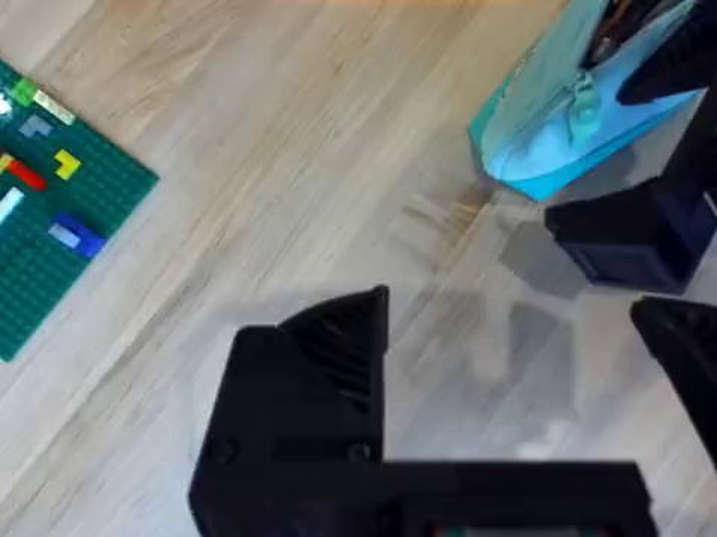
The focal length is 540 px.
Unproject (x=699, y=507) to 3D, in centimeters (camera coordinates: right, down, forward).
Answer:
(23.0, 16.1, 35.2)

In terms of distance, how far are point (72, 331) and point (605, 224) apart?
0.347 meters

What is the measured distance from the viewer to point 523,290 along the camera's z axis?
0.376 meters

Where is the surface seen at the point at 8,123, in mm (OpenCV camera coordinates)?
(-249, -104, 406)

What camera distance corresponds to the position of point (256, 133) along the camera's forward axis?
399 millimetres

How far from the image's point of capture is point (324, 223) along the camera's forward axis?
38.8 cm

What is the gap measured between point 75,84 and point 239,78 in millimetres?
119

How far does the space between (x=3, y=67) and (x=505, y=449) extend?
0.448 metres

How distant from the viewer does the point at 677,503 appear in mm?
352

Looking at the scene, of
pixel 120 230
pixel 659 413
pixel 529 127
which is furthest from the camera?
pixel 120 230

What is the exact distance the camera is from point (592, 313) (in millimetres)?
372

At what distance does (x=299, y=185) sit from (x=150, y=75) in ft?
0.453

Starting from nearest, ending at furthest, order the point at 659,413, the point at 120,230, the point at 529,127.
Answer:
the point at 529,127
the point at 659,413
the point at 120,230

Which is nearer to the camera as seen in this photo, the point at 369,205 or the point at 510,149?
the point at 510,149

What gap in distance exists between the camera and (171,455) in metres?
0.371

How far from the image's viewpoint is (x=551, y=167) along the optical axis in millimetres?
348

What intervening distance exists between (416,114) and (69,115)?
0.817 feet

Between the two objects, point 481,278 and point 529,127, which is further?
point 481,278

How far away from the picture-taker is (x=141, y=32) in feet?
1.359

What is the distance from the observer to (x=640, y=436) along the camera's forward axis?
1.180 ft

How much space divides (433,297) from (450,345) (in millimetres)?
35

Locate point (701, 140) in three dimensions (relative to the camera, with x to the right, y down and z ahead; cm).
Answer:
(14.6, -5.4, 22.4)

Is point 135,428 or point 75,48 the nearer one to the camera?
point 135,428
